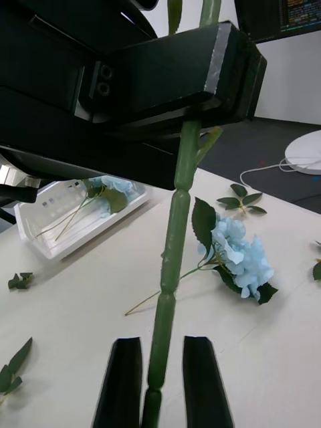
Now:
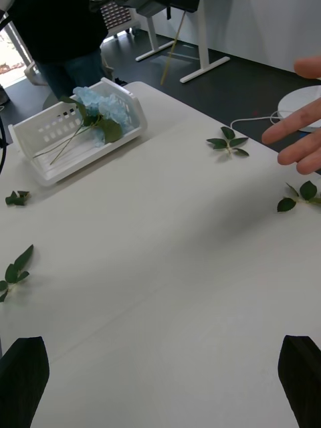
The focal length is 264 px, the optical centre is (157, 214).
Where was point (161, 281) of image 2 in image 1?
[182, 384]
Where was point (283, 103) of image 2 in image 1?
[290, 150]
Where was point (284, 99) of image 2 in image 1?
[290, 146]
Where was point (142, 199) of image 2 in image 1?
[153, 274]
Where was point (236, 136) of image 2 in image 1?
[248, 193]
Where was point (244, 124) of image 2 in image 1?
[253, 175]
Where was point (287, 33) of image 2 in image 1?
[280, 89]
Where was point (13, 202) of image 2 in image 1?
[15, 286]
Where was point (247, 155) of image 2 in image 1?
[265, 212]
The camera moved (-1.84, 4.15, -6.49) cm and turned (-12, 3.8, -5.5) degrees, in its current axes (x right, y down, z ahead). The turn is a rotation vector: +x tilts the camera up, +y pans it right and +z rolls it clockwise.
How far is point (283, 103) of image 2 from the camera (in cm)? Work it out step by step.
Match in image 1: (290, 150)
Lens distortion: small
Without the rotation = (290, 150) rotated by (12, -3.8, 5.5) degrees = (285, 104)
Parallax in x = 285 − 283 = 2 px, too small to triangulate
Depth by eye ≈ 194.9 cm
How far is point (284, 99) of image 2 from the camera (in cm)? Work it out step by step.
Match in image 1: (290, 146)
Lens distortion: small
Without the rotation = (290, 146) rotated by (12, -3.8, 5.5) degrees = (286, 100)
Parallax in x = 286 − 284 = 2 px, too small to triangulate
Depth by eye ≈ 198.2 cm
